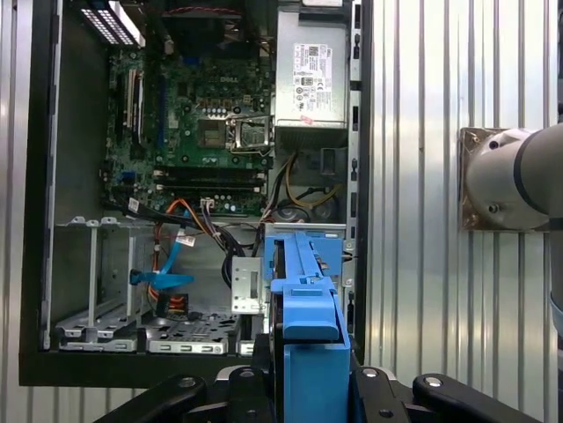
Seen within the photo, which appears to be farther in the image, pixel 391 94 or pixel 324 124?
pixel 391 94

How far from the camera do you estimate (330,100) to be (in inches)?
14.99

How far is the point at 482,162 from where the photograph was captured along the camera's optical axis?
0.504m

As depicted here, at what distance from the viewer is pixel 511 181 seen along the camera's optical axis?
1.484ft

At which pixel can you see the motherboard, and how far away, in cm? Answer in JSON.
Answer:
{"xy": [199, 122], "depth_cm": 51.7}

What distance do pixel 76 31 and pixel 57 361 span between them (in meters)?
0.379

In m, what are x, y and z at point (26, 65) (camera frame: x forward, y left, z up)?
(0.538, 0.394, 0.233)

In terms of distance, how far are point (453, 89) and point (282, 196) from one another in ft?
1.049

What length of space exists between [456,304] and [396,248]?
0.421 feet

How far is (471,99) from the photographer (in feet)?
1.791

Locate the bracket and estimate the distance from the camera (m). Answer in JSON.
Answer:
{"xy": [309, 344], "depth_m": 0.115}

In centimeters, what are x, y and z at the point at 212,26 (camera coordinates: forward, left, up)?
(40.2, 7.8, 21.8)

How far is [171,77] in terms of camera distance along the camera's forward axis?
0.520 metres

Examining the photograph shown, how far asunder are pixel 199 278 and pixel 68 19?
1.193 ft

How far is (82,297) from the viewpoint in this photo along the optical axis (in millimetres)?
449

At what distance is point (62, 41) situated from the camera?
0.372 m

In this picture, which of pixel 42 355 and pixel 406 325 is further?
pixel 406 325

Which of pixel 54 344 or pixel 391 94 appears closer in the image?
pixel 54 344

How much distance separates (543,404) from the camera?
1.772 ft
